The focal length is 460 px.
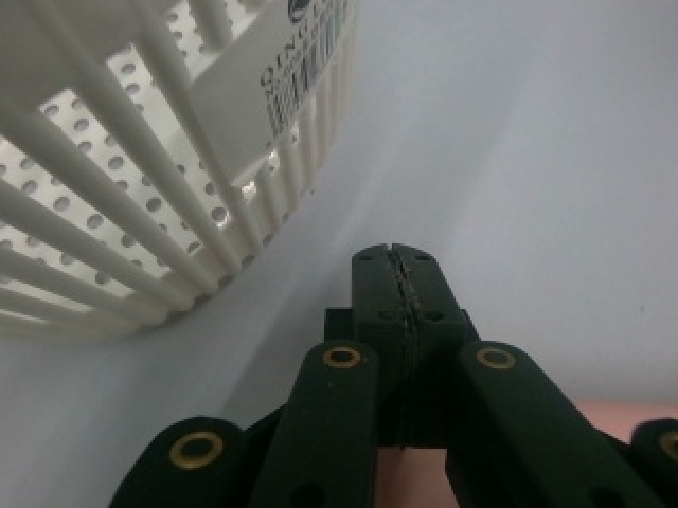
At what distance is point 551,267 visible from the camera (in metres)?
0.13

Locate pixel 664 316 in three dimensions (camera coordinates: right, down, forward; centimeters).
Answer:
(9.1, 1.7, 12.5)

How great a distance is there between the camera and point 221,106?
0.230ft

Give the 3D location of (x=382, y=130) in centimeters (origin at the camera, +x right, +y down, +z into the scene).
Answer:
(1.4, -3.9, 14.4)

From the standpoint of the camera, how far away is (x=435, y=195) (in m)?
0.14

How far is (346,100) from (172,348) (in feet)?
0.29

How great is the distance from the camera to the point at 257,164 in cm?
9.1

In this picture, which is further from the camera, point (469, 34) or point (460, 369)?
point (469, 34)

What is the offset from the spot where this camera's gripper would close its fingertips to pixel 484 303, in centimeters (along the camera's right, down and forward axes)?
(2.8, 0.6, 1.4)

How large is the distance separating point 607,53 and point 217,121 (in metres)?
0.14

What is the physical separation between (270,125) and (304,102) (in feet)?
0.04

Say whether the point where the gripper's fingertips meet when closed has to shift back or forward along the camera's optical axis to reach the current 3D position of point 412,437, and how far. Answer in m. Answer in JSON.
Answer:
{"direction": "back", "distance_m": 0.033}

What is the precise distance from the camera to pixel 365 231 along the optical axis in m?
0.13

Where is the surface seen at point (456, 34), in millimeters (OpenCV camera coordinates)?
(40, -75, 155)

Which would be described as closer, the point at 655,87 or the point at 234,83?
the point at 234,83

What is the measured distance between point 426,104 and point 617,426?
0.10 metres

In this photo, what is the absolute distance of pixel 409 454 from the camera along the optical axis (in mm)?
84

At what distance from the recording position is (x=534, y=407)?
6.0 centimetres

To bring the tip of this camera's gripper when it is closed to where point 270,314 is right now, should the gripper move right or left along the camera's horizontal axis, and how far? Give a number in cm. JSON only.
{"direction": "left", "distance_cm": 3.1}

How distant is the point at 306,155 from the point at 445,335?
0.06m

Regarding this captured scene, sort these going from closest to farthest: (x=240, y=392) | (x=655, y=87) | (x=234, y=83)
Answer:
(x=234, y=83)
(x=240, y=392)
(x=655, y=87)

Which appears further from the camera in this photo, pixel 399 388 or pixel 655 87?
pixel 655 87

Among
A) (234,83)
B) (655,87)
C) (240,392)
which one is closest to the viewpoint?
(234,83)

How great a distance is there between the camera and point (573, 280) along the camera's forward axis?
12.8cm

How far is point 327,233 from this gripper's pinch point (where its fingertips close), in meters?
0.03

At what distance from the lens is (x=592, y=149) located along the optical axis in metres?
0.14
